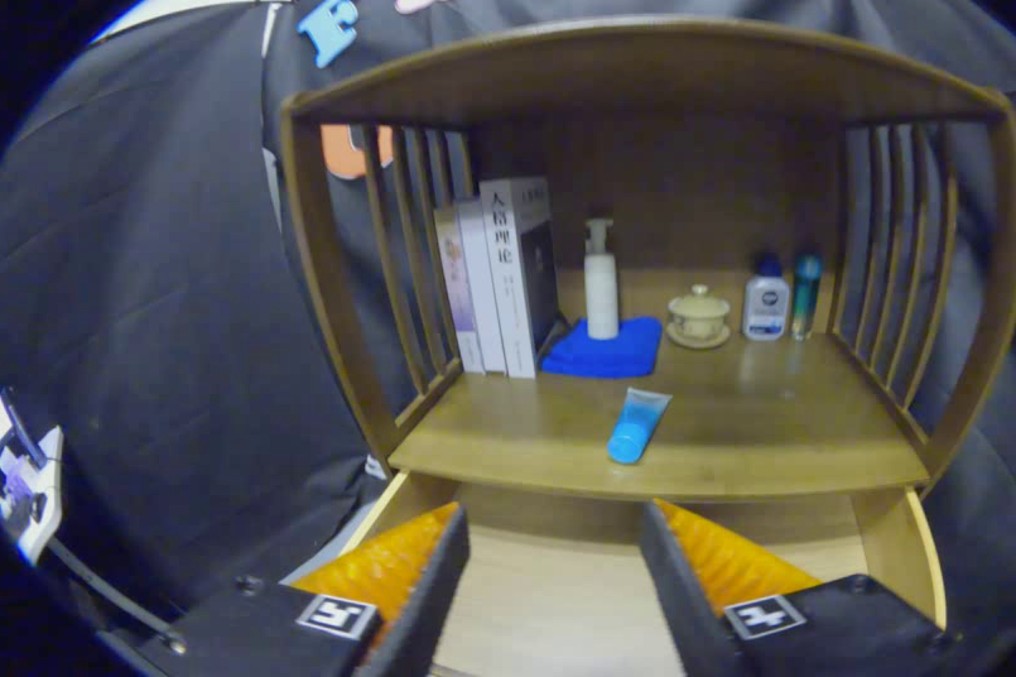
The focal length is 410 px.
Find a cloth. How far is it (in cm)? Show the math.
Position in the image: (617, 358)
Opposite edges: (552, 346), (658, 346)
Apparent size = 658 − 552 = 106 px
True size ≈ 13.7 cm
Distance from the camera = focal length × true size / apparent size = 410 × 13.7 / 106 = 53.0 cm
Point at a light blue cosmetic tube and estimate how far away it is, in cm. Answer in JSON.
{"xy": [645, 404], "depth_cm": 40.2}
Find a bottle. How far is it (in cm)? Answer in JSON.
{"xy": [769, 288], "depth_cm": 49.4}
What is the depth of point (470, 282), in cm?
46.1
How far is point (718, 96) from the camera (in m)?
0.34
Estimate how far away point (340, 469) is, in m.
1.16
